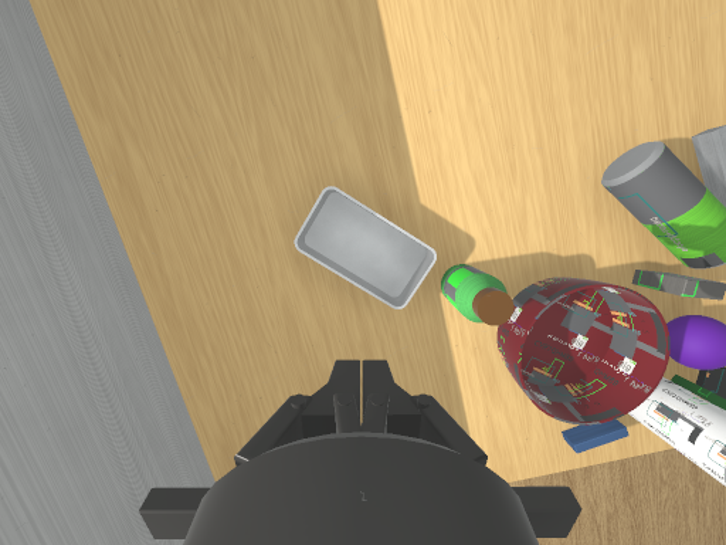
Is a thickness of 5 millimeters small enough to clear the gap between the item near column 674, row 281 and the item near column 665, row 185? Yep.
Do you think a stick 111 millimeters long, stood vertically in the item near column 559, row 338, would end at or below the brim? Nope.
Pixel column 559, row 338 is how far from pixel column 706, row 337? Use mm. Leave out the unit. 125
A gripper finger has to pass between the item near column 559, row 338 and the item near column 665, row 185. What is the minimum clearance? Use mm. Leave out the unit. 66
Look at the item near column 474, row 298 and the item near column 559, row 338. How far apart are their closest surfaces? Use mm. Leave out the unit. 31
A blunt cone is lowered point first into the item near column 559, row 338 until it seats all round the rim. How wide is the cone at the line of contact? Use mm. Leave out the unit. 139
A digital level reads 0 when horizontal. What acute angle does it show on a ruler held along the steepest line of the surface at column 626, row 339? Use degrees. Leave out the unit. 83
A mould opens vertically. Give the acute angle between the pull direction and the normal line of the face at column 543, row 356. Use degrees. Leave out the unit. 0
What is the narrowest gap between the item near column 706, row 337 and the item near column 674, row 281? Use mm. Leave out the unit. 27
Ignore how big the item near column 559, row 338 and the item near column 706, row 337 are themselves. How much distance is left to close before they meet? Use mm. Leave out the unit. 35
